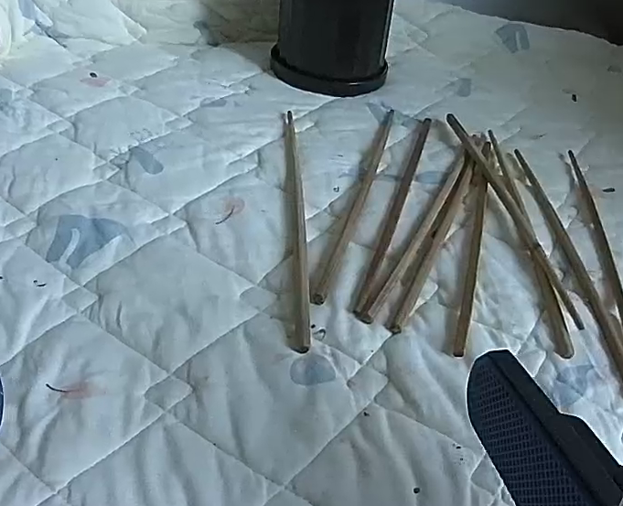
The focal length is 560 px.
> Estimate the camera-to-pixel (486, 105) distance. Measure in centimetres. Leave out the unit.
51.8
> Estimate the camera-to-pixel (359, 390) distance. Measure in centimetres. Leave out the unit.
26.9
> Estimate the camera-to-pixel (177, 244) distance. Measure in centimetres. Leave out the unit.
32.7
